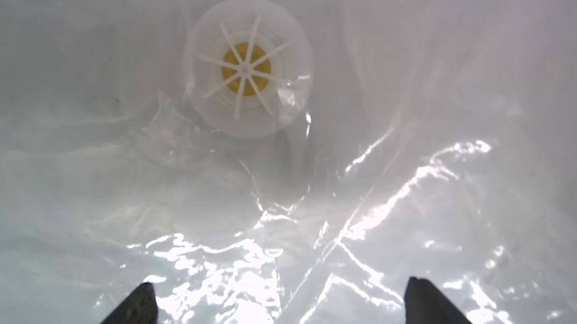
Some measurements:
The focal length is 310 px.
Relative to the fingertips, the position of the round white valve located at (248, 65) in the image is higher.
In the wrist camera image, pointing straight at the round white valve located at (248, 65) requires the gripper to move up.
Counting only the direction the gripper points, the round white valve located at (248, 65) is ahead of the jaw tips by 0.068 m.
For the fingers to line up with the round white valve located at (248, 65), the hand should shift 0.017 m to the left.
